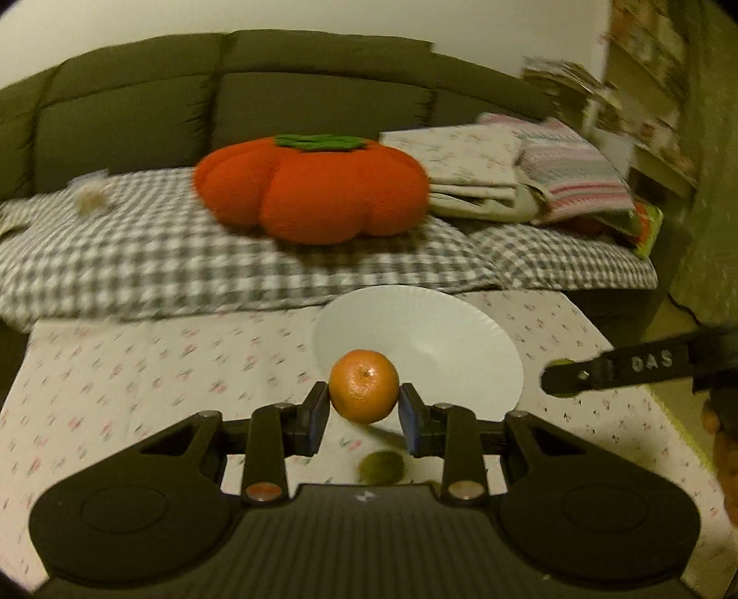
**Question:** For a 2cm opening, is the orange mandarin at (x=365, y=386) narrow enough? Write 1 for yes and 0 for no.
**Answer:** 0

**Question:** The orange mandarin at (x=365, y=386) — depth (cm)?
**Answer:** ~14.6cm

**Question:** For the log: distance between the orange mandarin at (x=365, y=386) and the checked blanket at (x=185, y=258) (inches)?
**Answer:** ~13.2in

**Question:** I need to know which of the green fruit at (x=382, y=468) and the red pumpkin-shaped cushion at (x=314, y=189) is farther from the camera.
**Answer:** the red pumpkin-shaped cushion

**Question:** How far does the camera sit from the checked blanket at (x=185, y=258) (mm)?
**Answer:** ~379mm

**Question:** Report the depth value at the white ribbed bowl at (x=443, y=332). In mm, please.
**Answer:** ~388mm

